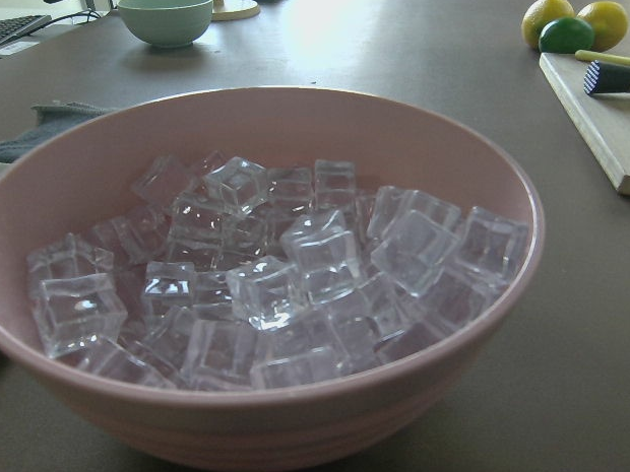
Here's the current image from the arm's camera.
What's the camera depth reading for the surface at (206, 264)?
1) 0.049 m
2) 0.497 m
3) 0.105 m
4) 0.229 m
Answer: 4
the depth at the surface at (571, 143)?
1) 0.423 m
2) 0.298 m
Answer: 1
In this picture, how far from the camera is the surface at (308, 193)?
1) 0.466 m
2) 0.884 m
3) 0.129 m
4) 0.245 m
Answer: 4
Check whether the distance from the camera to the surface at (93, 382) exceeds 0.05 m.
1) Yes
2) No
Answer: 1
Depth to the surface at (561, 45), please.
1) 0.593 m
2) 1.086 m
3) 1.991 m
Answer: 1
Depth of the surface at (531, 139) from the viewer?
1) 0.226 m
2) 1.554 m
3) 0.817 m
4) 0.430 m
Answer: 4
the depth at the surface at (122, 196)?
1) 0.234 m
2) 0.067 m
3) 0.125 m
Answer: 1
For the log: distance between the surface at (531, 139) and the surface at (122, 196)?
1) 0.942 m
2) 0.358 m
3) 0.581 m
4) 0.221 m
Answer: 2
